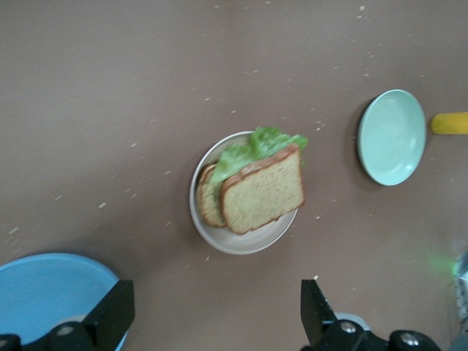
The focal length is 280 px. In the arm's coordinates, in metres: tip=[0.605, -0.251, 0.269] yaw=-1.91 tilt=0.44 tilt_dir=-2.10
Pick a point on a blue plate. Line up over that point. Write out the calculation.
Blue plate: at (47, 289)
Where the gripper would land: (149, 194)
Gap right in the image ≈ -0.138 m
Gap up in the image ≈ -0.108 m
Image right, in the arm's axes = (cos(yaw), sin(yaw)) = (cos(-1.91), sin(-1.91)) = (-0.333, -0.943)
Image up, in the arm's axes = (-sin(yaw), cos(yaw)) = (0.943, -0.333)
Move = gap right × image right + gap up × image up = -0.138 × (-0.333, -0.943) + (-0.108) × (0.943, -0.333) = (-0.056, 0.166) m
Target = tip + move = (0.605, -0.251) + (-0.056, 0.166) = (0.549, -0.085) m
Distance to move = √((-0.056)² + 0.166²) = 0.175 m
Lined up before the move (within 0.02 m)? 0.175 ≥ 0.02, so no
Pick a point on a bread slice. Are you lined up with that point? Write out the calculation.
Bread slice: at (267, 189)
Where the gripper would land: (149, 194)
Gap right in the image ≈ 0.168 m
Gap up in the image ≈ -0.001 m
Image right, in the arm's axes = (cos(yaw), sin(yaw)) = (cos(-1.91), sin(-1.91)) = (-0.333, -0.943)
Image up, in the arm's axes = (-sin(yaw), cos(yaw)) = (0.943, -0.333)
Move = gap right × image right + gap up × image up = 0.168 × (-0.333, -0.943) + (-0.001) × (0.943, -0.333) = (-0.057, -0.158) m
Target = tip + move = (0.605, -0.251) + (-0.057, -0.158) = (0.548, -0.409) m
Distance to move = √((-0.057)² + (-0.158)²) = 0.168 m
Lined up (within 0.02 m)? 0.168 ≥ 0.02, so no
